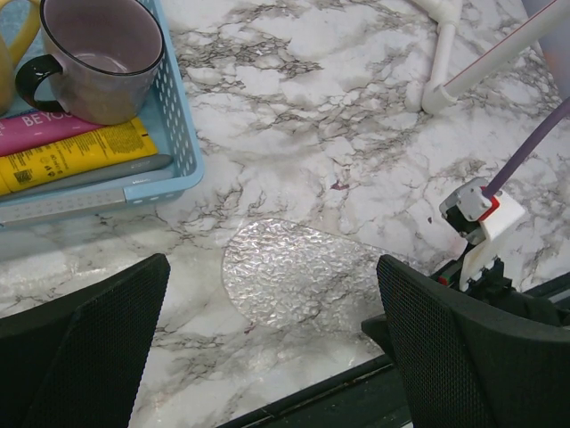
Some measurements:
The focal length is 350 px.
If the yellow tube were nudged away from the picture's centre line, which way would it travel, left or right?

Left.

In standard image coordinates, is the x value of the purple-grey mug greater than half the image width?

No.

